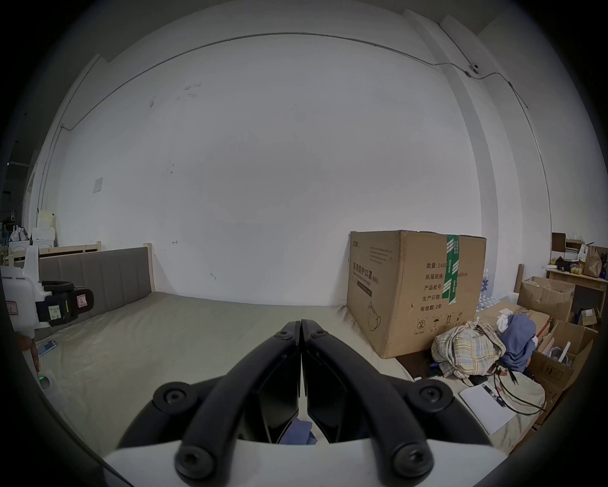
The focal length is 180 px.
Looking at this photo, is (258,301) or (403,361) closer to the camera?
(403,361)

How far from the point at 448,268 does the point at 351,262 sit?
609 millimetres

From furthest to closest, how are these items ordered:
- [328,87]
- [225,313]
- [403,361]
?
[328,87] > [225,313] > [403,361]

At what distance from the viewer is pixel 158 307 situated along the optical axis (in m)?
0.848

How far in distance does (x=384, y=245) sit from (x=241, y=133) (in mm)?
1190

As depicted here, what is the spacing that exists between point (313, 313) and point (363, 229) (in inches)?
24.72

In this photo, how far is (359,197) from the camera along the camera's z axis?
1145 mm

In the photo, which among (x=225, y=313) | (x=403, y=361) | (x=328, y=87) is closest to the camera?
(x=403, y=361)

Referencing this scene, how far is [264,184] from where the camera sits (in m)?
1.122

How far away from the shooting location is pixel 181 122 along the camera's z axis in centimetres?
106.4

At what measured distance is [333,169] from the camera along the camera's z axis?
1.129m

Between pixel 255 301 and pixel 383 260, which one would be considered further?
pixel 255 301

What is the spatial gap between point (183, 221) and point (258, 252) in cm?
61.4

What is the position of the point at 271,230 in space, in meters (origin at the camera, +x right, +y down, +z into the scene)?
(-0.210, -0.084, 1.140)

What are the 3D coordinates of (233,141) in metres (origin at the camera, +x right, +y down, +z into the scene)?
(-0.506, -0.737, 1.096)

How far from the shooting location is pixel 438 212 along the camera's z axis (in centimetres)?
116.7

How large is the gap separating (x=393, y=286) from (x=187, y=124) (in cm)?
178.2

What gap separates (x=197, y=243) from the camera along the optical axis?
1.125 metres

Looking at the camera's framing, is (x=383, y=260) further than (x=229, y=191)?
No

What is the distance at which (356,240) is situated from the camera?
3.386 ft

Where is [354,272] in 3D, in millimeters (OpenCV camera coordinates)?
(302, 167, 1036)

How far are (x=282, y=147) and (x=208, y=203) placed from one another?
63.2 centimetres

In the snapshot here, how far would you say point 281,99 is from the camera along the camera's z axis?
1088mm
